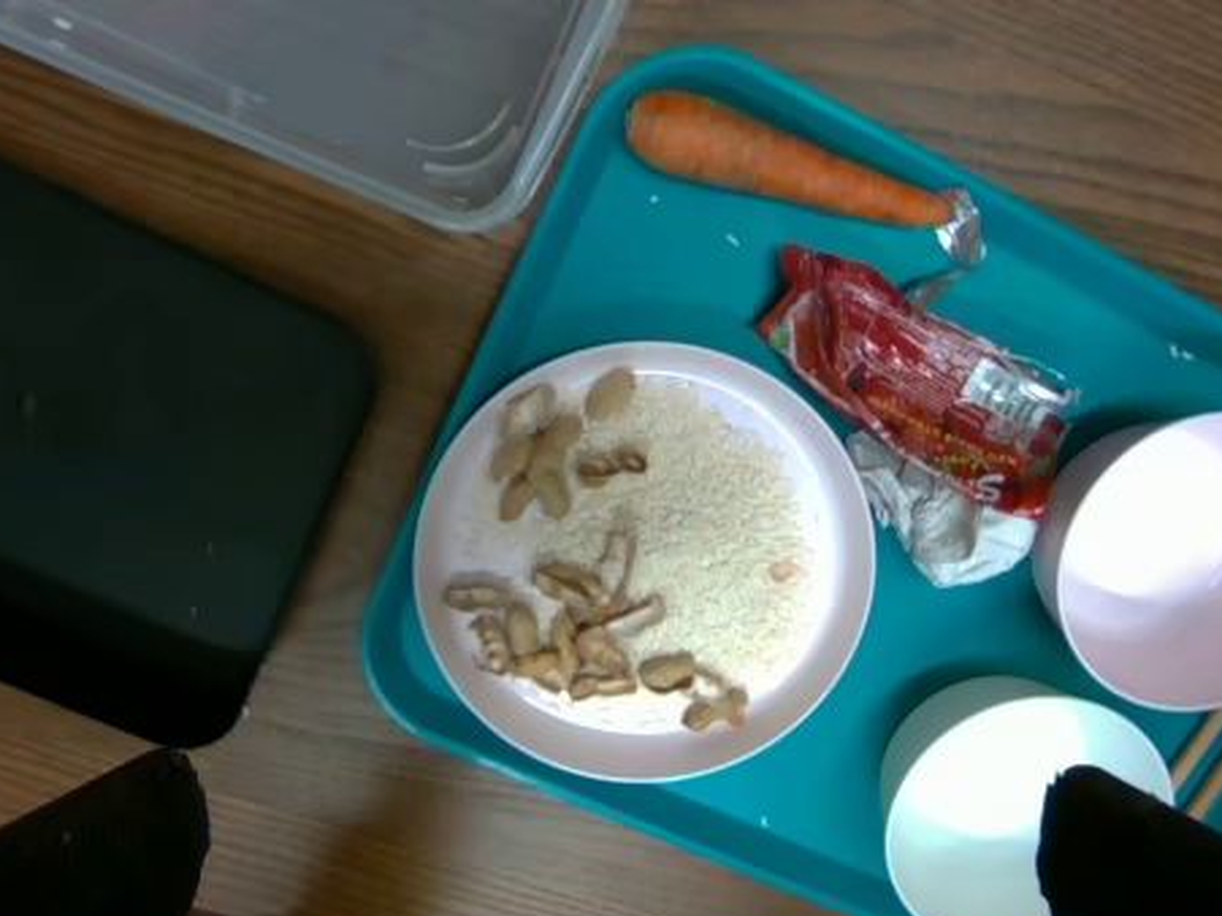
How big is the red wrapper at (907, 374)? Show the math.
Physical span: about 12.1 cm
Edge pixels: (782, 301), (1055, 462)
Span in the image = sqrt((1055 - 782)^2 + (462 - 301)^2) = 317 px
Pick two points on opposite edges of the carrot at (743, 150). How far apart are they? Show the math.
Physical span: about 12.8 cm
Edge pixels: (630, 120), (952, 208)
Span in the image = sqrt((952 - 630)^2 + (208 - 120)^2) = 334 px
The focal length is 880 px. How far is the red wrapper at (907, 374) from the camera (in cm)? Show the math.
Distance from the camera = focal length * physical span / span in the image = 880 * 12.1 / 317 = 33.6 cm
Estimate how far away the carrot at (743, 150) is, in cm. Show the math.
Distance from the camera = focal length * physical span / span in the image = 880 * 12.8 / 334 = 33.7 cm
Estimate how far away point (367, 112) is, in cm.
33.3
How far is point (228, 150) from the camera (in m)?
0.337
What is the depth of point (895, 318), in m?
0.346
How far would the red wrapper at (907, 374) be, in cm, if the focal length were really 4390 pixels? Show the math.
Distance from the camera = focal length * physical span / span in the image = 4390 * 12.1 / 317 = 167.6 cm
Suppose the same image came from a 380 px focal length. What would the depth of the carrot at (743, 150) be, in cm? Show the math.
Distance from the camera = focal length * physical span / span in the image = 380 * 12.8 / 334 = 14.6 cm
